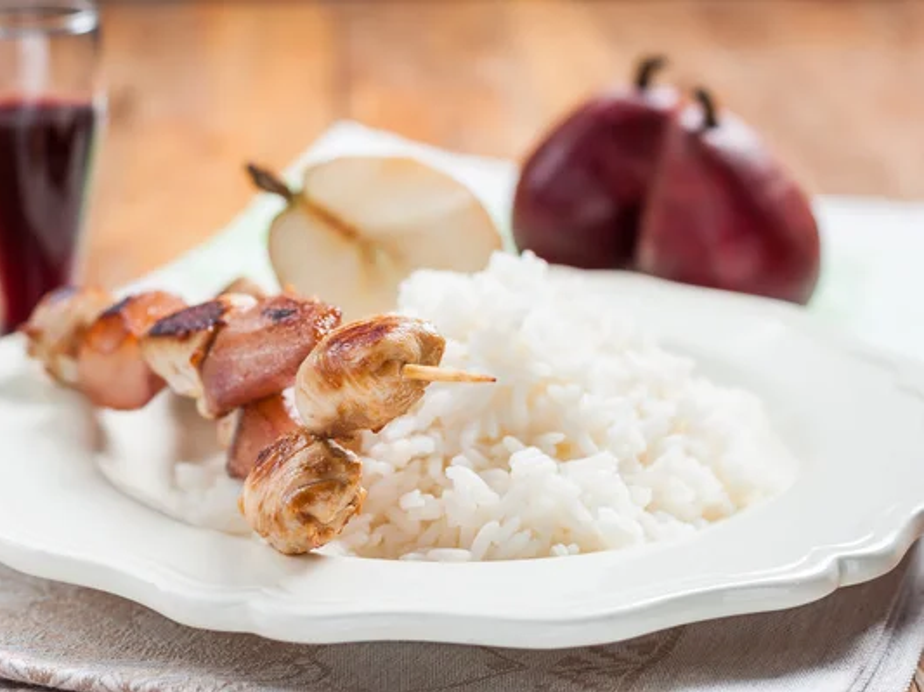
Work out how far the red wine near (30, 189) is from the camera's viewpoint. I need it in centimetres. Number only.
81.0
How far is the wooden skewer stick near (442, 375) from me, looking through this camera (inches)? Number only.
20.4
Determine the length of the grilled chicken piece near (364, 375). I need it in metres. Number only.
0.038
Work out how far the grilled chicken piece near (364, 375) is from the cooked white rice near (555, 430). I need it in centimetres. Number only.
9.0
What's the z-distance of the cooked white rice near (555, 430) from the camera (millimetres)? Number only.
604
